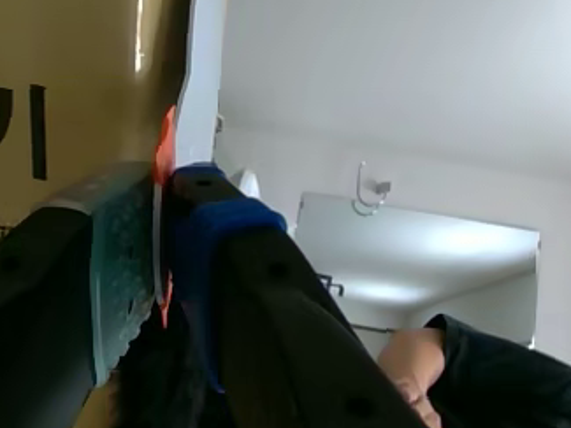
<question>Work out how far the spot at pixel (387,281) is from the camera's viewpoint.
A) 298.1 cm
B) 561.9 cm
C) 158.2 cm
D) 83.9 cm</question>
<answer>A) 298.1 cm</answer>
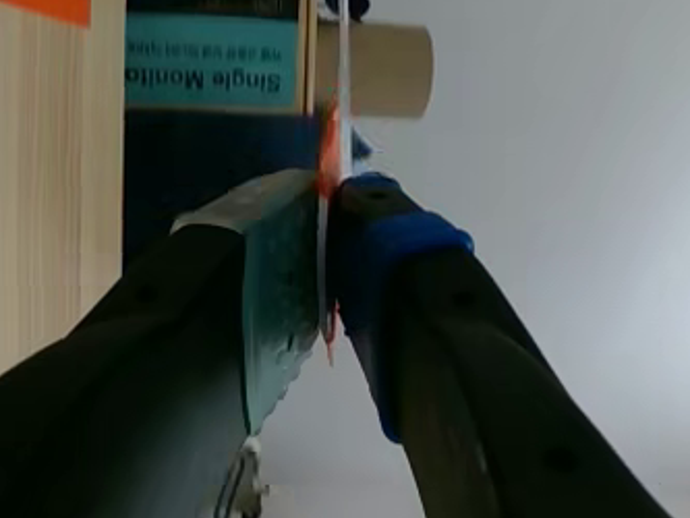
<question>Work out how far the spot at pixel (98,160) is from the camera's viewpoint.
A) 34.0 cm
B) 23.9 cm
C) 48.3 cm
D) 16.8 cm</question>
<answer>C) 48.3 cm</answer>
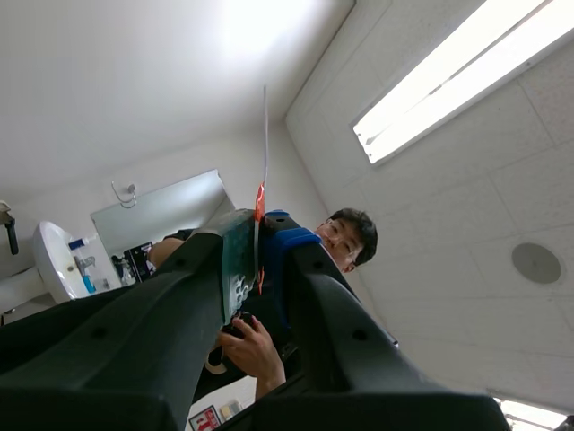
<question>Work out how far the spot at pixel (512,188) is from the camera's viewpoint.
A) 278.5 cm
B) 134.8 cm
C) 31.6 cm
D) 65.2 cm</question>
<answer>B) 134.8 cm</answer>
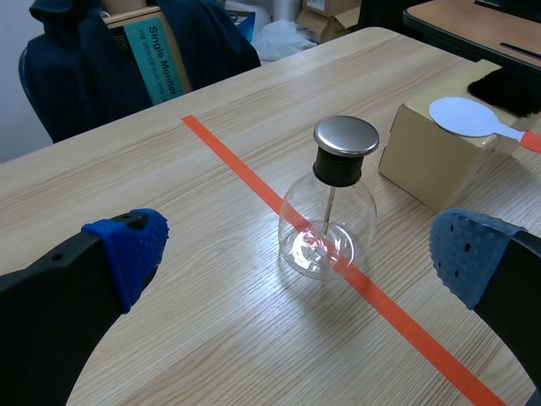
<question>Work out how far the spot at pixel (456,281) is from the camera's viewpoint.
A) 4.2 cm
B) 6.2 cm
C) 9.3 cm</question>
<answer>C) 9.3 cm</answer>
